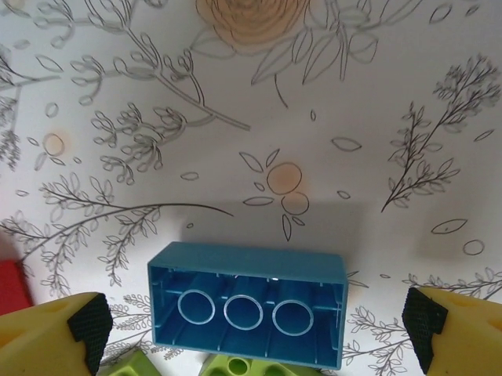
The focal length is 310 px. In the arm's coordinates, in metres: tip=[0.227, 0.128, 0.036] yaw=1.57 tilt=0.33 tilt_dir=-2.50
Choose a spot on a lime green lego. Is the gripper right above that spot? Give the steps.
Lime green lego: pixel (136, 364)
Going straight down, the gripper lands at: (262, 289)
Gap right in the picture ≈ -0.057 m
Gap up in the picture ≈ -0.046 m
Picture right, in the arm's axes = (cos(yaw), sin(yaw)) = (cos(1.57), sin(1.57)) = (0.001, 1.000)
Picture up, in the arm's axes = (-sin(yaw), cos(yaw)) = (-1.000, 0.001)
Move = gap right × picture right + gap up × picture up = -0.057 × (0.001, 1.000) + (-0.046) × (-1.000, 0.001) = (0.046, -0.057) m
New position = tip + move = (0.227, 0.128) + (0.046, -0.057) = (0.273, 0.071) m
Length of the move = √(0.046² + (-0.057)²) = 0.073 m
Lined up (within 0.02 m)? 0.073 ≥ 0.02, so no
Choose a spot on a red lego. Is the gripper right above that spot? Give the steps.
Red lego: pixel (14, 293)
Going straight down, the gripper lands at: (262, 289)
Gap right in the picture ≈ -0.111 m
Gap up in the picture ≈ -0.015 m
Picture right, in the arm's axes = (cos(yaw), sin(yaw)) = (cos(1.57), sin(1.57)) = (0.001, 1.000)
Picture up, in the arm's axes = (-sin(yaw), cos(yaw)) = (-1.000, 0.001)
Move = gap right × picture right + gap up × picture up = -0.111 × (0.001, 1.000) + (-0.015) × (-1.000, 0.001) = (0.015, -0.111) m
New position = tip + move = (0.227, 0.128) + (0.015, -0.111) = (0.242, 0.017) m
Length of the move = √(0.015² + (-0.111)²) = 0.112 m
Lined up (within 0.02 m)? 0.112 ≥ 0.02, so no
